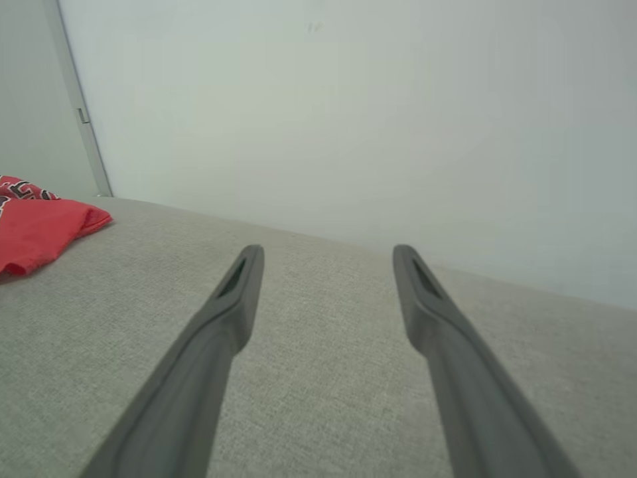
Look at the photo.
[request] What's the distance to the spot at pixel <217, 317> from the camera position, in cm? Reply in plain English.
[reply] The spot at pixel <217, 317> has a depth from the camera of 8.0 cm.
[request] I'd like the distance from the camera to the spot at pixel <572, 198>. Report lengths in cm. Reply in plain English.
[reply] The camera is separated from the spot at pixel <572, 198> by 41.3 cm.
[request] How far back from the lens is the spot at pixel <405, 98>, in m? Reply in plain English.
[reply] The z-distance from the camera to the spot at pixel <405, 98> is 0.458 m.
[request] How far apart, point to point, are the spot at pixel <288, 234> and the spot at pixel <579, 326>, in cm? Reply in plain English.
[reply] Taking depth into account, the spot at pixel <288, 234> and the spot at pixel <579, 326> are 30.1 cm apart.
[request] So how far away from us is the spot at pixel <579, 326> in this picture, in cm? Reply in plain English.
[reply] The distance between the lens and the spot at pixel <579, 326> is 24.9 cm.
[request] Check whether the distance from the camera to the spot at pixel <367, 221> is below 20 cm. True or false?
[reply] false
